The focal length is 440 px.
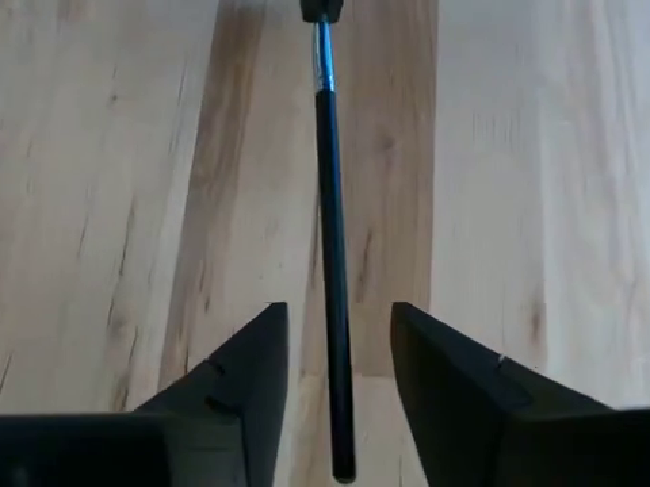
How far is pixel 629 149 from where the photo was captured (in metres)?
0.182

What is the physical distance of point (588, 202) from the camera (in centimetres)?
17.3

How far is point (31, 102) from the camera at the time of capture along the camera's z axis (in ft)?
0.478

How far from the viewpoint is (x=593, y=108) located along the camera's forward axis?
0.184m

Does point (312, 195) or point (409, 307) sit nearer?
point (409, 307)

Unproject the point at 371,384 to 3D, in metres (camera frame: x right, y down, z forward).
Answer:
(0.015, 0.047, 0.144)

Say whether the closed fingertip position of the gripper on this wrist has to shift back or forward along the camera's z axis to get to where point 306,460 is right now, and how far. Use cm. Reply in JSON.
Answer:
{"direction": "forward", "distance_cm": 2.6}

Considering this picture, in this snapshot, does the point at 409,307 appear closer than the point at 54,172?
Yes

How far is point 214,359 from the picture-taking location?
2.83 inches

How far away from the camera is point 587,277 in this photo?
16.6 cm

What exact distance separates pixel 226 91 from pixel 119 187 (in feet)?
0.170

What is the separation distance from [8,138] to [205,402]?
5.35 inches

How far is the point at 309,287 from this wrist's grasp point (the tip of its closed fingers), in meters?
0.040

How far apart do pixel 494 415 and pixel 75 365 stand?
0.123 m

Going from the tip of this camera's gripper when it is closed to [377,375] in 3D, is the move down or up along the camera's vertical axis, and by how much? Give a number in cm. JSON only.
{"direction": "down", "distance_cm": 2.5}

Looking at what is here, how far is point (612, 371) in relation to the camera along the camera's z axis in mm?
160

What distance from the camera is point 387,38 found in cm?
17.5

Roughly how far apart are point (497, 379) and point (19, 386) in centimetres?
13.4

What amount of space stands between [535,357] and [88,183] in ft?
0.542

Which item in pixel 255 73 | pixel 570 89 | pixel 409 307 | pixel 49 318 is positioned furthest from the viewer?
pixel 570 89

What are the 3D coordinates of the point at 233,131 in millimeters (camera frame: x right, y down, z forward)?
(-33, -40, 156)

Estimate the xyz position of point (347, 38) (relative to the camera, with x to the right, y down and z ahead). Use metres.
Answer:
(0.009, -0.081, 0.172)

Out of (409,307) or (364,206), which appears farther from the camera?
(364,206)

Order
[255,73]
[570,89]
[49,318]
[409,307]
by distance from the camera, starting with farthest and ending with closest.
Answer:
[570,89] > [255,73] > [49,318] > [409,307]

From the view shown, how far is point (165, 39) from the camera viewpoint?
0.522 feet

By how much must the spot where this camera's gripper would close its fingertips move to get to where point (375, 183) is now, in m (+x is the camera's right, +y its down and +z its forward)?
(0.013, -0.040, 0.051)
